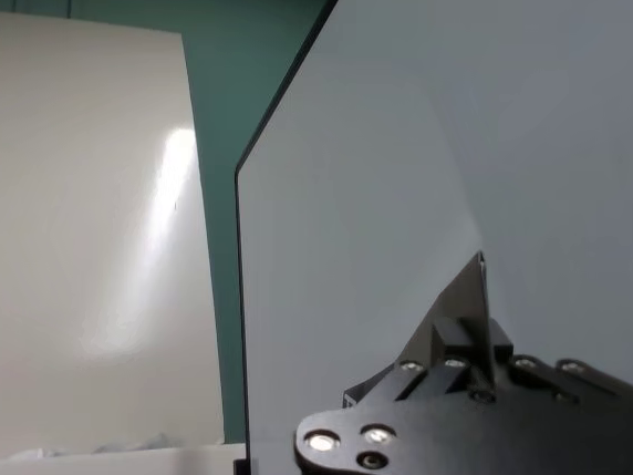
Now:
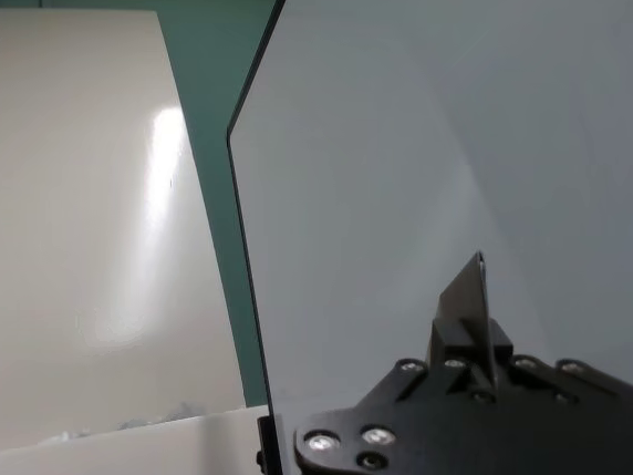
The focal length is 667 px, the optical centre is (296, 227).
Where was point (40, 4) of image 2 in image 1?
[68, 15]
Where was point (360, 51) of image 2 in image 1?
[375, 117]
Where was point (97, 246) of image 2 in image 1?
[95, 261]
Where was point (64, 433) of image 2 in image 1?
[39, 450]
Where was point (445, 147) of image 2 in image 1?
[449, 228]
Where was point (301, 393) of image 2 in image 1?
[280, 443]
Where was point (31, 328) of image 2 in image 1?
[18, 337]
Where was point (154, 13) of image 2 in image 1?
[179, 36]
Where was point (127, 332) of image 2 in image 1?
[114, 352]
